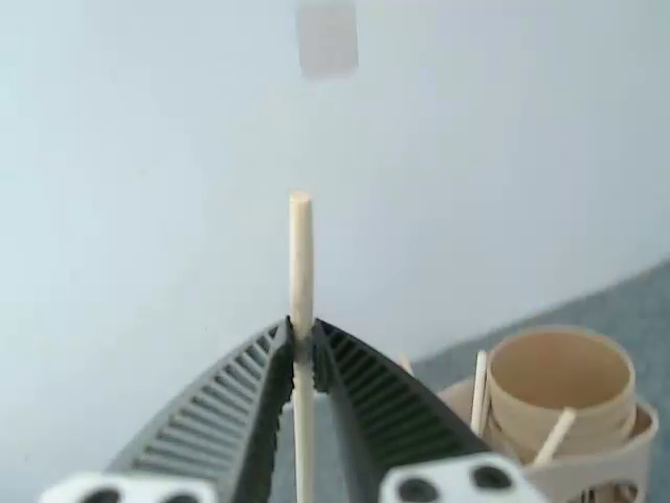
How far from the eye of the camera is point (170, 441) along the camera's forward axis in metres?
0.085

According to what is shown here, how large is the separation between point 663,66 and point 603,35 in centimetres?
11.1

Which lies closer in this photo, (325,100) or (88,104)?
(88,104)

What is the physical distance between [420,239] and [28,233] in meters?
0.380

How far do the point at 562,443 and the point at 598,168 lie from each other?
1.468 ft

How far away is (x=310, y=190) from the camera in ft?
1.539

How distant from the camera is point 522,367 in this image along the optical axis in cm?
30.8

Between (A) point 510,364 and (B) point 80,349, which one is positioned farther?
(B) point 80,349

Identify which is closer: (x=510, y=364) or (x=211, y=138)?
(x=510, y=364)

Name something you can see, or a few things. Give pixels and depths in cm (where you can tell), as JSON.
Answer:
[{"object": "stacked paper cups", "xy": [560, 379], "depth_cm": 30.5}, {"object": "chopstick", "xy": [300, 262]}]

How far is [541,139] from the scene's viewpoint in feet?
1.794

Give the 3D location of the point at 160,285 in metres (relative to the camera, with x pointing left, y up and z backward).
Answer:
(0.164, -0.031, -0.450)

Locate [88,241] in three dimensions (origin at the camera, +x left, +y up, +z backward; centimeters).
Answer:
(21.3, 1.0, -41.3)

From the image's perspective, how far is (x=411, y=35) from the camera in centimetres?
44.9

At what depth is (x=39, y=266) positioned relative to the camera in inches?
16.00

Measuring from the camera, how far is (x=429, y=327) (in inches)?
23.01

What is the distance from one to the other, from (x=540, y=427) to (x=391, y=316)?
0.303 m

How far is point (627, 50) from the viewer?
1.779 feet
